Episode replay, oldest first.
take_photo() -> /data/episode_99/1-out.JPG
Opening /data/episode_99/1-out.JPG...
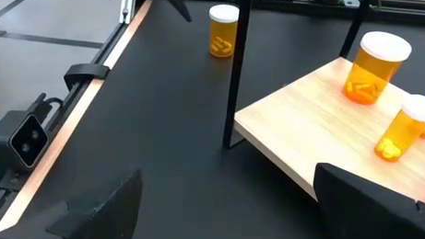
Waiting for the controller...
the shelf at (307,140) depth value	11.5 inches
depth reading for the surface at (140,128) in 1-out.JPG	14.0 inches
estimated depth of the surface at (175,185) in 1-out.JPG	11.9 inches
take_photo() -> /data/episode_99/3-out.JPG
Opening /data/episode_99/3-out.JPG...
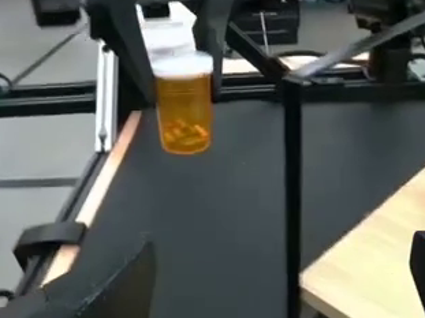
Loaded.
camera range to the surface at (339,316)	9.8 inches
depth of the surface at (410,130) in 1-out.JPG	10.0 inches
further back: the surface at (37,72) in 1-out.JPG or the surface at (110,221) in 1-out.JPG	the surface at (37,72) in 1-out.JPG
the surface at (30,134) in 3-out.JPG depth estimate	107.2 inches
